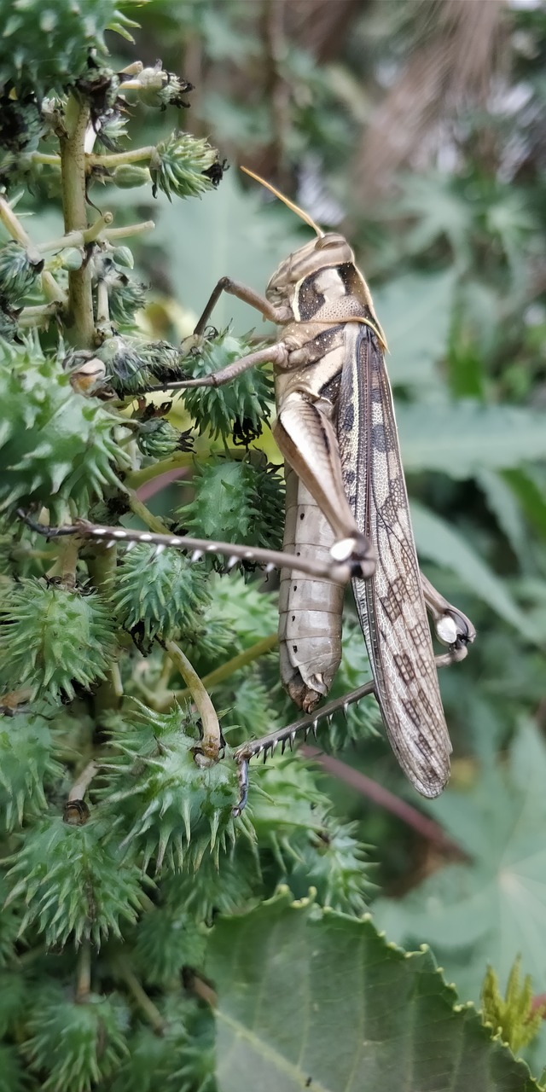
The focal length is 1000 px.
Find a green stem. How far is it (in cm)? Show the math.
Location: (78, 219)
Edge pixels: (71, 95), (82, 346)
Size in pixels = sqrt((82 - 71)**2 + (346 - 95)**2) = 251 px
Actual size ~ 2.7 cm
Distance = focal length * actual size / size in pixels = 1000 * 2.7 / 251 = 10.8 cm
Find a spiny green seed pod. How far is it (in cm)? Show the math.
Location: (175, 792)
Edge pixels: (140, 705), (201, 858)
Size in pixels = sqrt((201 - 140)**2 + (858 - 705)**2) = 165 px
Actual size ~ 1.7 cm
Distance = focal length * actual size / size in pixels = 1000 * 1.7 / 165 = 10.3 cm
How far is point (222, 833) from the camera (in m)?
0.10
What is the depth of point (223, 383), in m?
0.11
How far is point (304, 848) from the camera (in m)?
0.12
